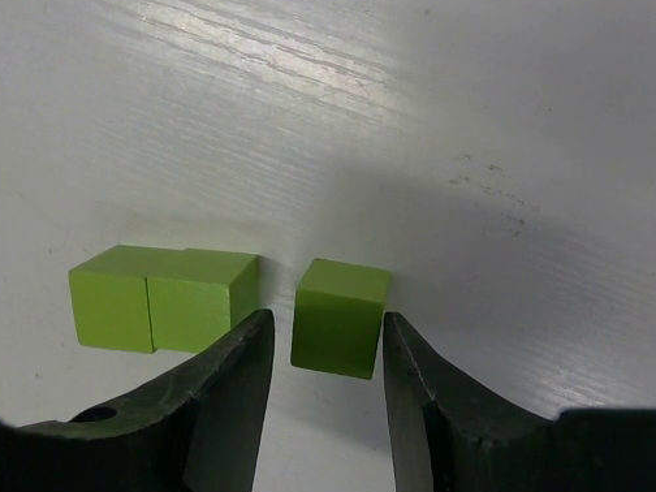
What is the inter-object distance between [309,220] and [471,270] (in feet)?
0.170

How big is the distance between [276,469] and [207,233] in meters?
0.094

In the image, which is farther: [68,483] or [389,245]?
[389,245]

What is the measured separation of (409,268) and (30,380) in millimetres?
154

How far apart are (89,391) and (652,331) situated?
197 mm

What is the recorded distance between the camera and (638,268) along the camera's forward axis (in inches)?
5.65

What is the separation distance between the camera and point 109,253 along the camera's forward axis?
167mm

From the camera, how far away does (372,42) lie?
13.9cm

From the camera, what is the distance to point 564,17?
129 millimetres

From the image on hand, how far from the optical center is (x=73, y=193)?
0.171 m

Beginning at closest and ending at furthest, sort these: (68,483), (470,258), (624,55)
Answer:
(68,483) < (624,55) < (470,258)

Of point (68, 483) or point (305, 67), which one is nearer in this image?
point (68, 483)

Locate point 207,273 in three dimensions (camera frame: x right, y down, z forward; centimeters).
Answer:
(-3.5, 0.8, 15.0)

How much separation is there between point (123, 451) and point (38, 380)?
0.175 meters

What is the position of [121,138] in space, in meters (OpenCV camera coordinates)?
(-0.064, -0.034, 0.162)

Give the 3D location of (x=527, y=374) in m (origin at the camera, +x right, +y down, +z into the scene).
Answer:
(0.064, 0.041, 0.160)

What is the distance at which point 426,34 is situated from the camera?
13.6 centimetres

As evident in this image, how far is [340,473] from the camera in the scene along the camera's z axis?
0.186 meters

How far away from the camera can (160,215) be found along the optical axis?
0.167 metres

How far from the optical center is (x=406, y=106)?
0.468 feet

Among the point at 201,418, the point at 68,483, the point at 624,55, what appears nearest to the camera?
the point at 68,483

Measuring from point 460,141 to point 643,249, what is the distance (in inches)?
2.40

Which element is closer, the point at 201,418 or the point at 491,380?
the point at 201,418
